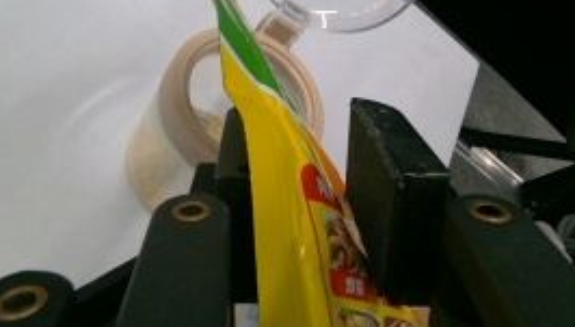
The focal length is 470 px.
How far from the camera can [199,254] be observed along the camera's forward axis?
0.218ft

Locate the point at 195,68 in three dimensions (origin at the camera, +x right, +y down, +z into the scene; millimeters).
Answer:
(-43, -45, 216)

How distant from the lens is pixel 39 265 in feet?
0.77

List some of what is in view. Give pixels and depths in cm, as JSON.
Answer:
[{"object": "beige cup", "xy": [174, 122], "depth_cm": 20.1}, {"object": "pouch", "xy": [282, 230], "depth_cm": 8.5}]

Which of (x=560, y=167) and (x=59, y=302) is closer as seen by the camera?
(x=59, y=302)

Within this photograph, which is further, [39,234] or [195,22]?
[195,22]

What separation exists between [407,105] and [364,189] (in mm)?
333

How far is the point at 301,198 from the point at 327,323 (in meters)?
0.02

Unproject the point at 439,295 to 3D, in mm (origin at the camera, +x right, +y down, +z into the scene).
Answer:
(26, 22, 83)

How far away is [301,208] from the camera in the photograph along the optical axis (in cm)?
8.9

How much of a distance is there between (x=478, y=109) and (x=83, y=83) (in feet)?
5.07

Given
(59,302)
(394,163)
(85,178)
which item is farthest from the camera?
(85,178)

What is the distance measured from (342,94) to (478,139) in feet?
4.04

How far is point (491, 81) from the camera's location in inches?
64.35

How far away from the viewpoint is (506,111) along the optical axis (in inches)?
64.66

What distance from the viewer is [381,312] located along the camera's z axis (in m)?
0.09

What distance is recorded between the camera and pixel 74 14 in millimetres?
291

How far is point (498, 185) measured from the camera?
4.943 ft
